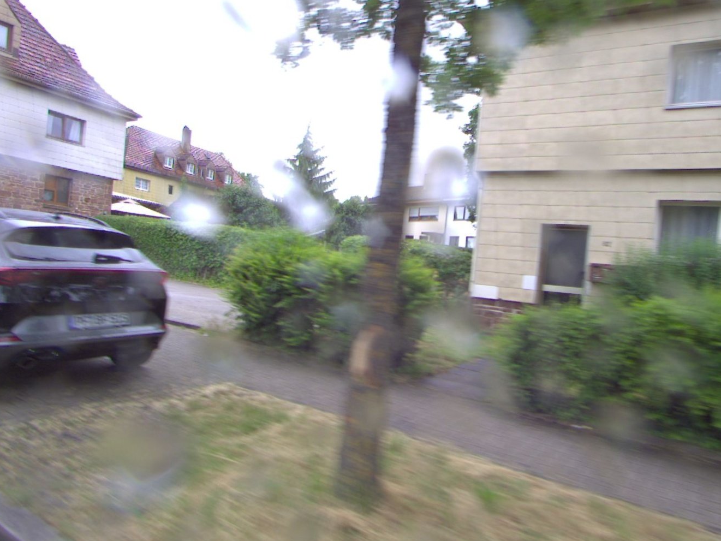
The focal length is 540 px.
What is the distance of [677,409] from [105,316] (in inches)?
209

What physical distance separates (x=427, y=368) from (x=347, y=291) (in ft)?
4.65

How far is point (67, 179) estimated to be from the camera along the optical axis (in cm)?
2468

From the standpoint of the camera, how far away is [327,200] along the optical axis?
122 feet

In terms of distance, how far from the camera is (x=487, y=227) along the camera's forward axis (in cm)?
1111

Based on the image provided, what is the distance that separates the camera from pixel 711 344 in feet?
14.8

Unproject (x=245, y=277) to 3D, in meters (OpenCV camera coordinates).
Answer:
(-1.60, 0.10, 7.80)

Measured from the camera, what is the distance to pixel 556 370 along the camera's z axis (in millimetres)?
5343

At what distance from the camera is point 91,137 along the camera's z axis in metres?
25.1

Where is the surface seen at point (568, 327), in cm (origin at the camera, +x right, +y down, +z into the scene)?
(210, 55, 524)

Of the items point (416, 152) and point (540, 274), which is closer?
point (416, 152)

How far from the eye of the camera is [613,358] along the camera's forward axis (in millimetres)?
4894

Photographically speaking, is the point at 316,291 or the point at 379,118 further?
the point at 316,291

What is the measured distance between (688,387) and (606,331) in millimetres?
852

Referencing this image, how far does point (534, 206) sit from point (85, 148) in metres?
21.5

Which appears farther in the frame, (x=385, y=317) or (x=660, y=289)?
(x=660, y=289)

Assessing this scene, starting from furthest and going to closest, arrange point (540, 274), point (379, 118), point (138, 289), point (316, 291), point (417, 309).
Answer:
point (540, 274) → point (316, 291) → point (417, 309) → point (138, 289) → point (379, 118)

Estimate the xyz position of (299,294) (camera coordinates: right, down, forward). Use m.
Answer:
(-0.78, 0.31, 7.11)

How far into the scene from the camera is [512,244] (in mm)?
10788

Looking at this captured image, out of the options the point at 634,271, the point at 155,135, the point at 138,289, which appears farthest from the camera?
the point at 155,135

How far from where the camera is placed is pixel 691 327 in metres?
4.61

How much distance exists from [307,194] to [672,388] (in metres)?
29.6

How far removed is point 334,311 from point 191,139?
61293 millimetres
